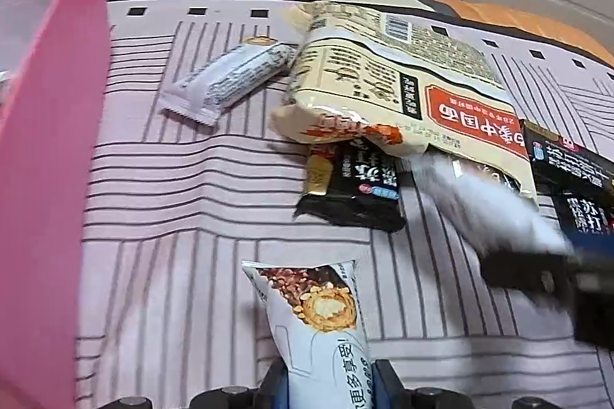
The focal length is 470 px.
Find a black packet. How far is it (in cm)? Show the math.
Location: (352, 185)
Endpoints: (306, 177), (399, 189)
Size in pixels = √((399 − 306)² + (189 − 177)²) = 94 px
True size ≈ 5.0 cm
Distance from the camera = focal length × true size / size in pixels = 470 × 5.0 / 94 = 25.0 cm
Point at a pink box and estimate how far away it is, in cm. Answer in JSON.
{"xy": [33, 201], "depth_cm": 14.4}
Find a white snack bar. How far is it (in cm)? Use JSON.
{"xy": [327, 369], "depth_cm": 13.2}
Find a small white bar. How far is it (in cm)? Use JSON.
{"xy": [227, 82], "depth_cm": 25.9}
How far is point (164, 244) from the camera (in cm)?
21.8
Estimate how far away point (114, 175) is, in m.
0.239
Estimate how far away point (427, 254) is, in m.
0.243
